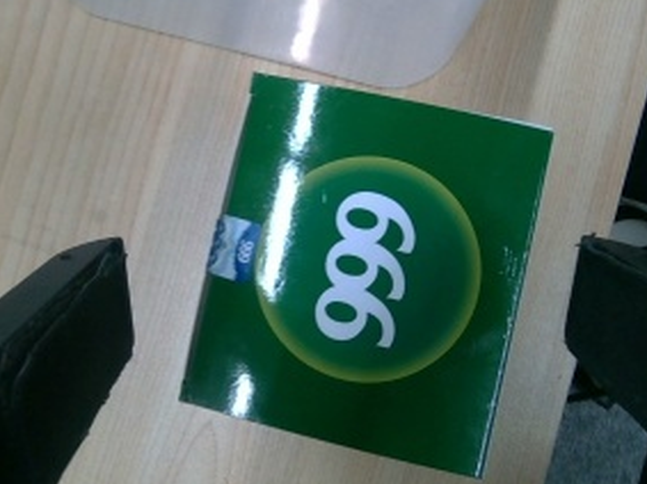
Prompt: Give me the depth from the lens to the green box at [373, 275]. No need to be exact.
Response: Approx. 12 cm

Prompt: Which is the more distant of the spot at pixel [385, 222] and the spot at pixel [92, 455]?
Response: The spot at pixel [92, 455]

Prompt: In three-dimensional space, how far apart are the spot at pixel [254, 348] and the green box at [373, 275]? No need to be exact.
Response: Approx. 3 cm

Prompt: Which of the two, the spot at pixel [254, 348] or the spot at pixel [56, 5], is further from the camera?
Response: The spot at pixel [56, 5]

